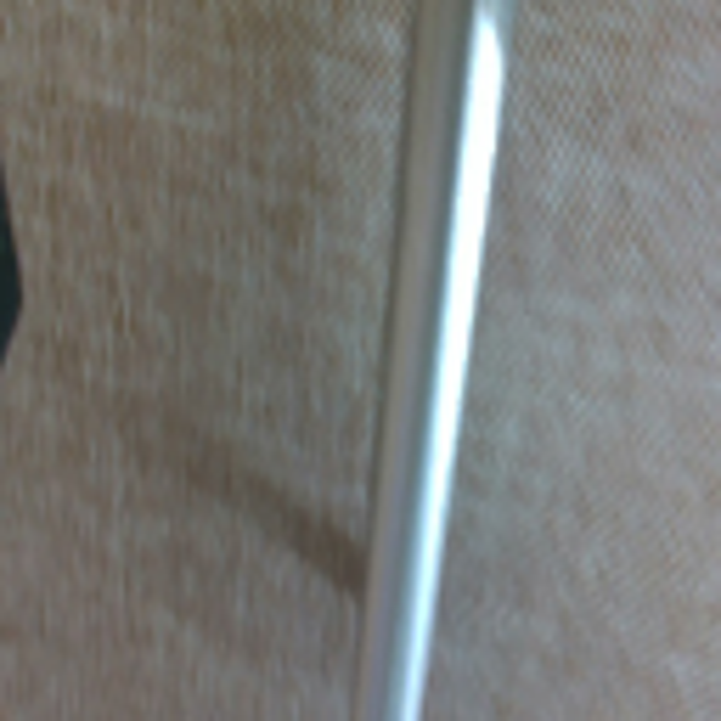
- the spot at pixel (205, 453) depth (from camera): 130 mm
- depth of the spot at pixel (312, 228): 112 mm
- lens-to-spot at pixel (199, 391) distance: 126 mm
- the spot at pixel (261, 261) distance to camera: 116 mm
